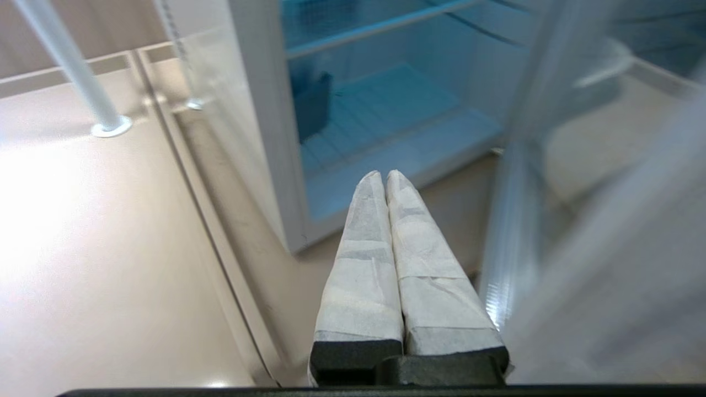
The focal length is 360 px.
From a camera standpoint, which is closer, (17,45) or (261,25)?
(261,25)

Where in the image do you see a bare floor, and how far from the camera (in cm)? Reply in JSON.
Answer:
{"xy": [460, 198], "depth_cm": 52.3}

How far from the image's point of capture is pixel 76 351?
37.8 centimetres

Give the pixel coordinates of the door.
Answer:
(607,247)

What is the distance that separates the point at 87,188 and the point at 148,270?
0.203m

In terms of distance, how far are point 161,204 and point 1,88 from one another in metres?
0.449

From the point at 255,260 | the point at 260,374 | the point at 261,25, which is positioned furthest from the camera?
the point at 255,260

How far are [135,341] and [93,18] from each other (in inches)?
23.99

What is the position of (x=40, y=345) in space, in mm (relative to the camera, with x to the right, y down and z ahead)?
(-339, 154, 382)

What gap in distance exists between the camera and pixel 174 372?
1.195 feet

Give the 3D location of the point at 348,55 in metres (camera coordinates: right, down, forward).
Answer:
(-0.010, -0.235, 0.571)

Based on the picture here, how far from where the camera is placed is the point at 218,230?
1.504ft

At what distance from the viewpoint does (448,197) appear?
1.722 ft

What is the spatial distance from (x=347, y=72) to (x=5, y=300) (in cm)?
54.6

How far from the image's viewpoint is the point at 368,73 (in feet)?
2.024

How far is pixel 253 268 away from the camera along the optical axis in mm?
440

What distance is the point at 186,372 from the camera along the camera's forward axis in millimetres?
364

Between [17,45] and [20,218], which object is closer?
[20,218]

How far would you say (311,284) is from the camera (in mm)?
433
